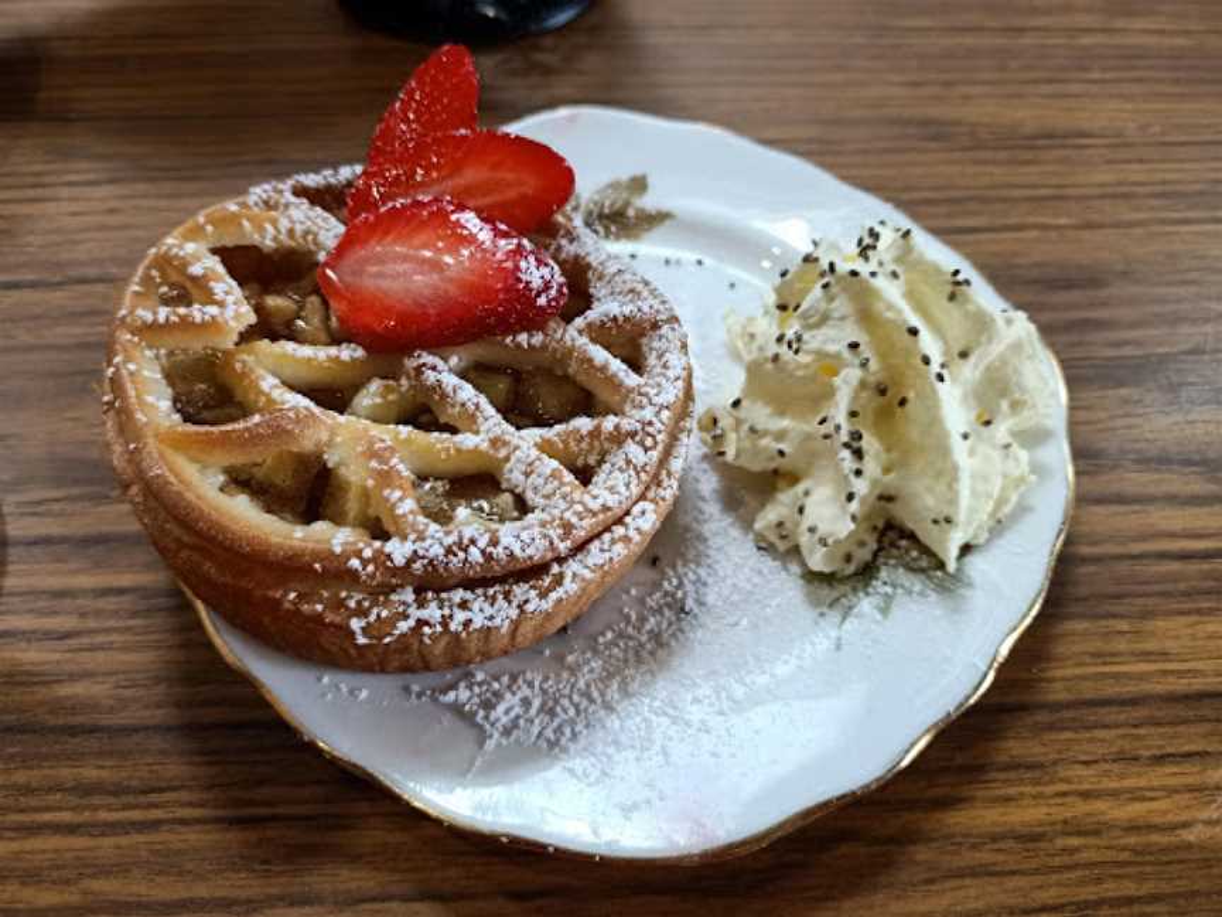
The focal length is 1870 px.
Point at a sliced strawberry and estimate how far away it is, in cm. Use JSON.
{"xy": [437, 278], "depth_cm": 34.9}
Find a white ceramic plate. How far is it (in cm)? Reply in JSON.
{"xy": [710, 617], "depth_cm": 36.2}
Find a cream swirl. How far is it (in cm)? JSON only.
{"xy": [881, 404], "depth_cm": 37.4}
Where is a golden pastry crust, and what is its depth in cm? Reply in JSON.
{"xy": [381, 446], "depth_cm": 33.3}
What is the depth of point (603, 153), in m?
0.441
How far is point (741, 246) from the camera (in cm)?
43.1
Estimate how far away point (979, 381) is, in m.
0.380
